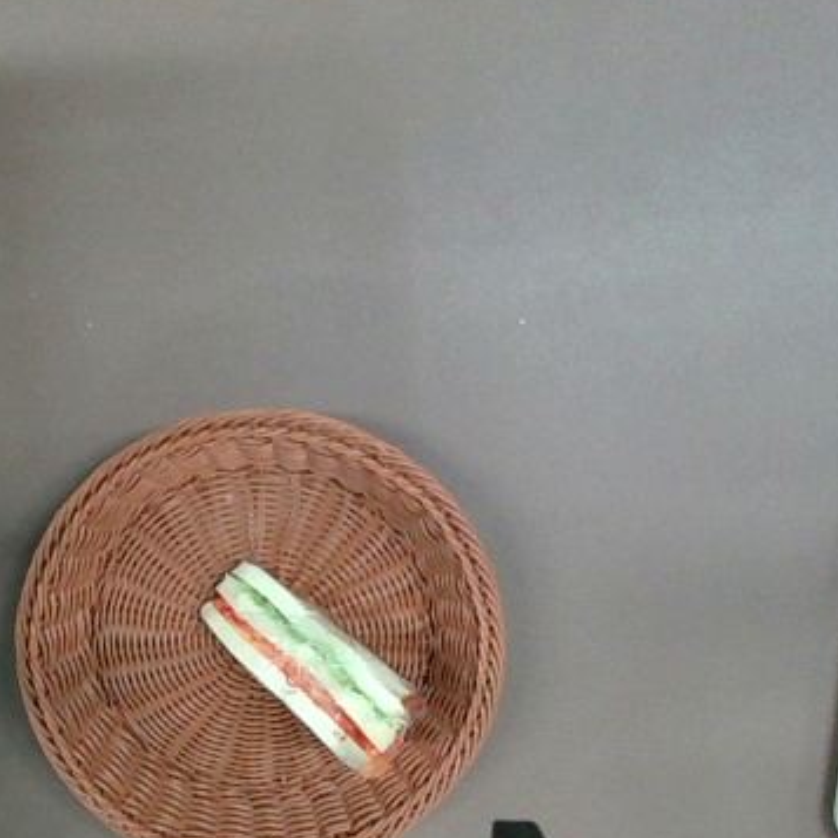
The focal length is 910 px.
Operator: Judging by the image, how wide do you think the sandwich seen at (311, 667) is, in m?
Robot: Approximately 0.052 m.
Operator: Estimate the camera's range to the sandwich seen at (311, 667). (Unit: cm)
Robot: Approximately 51.1 cm.
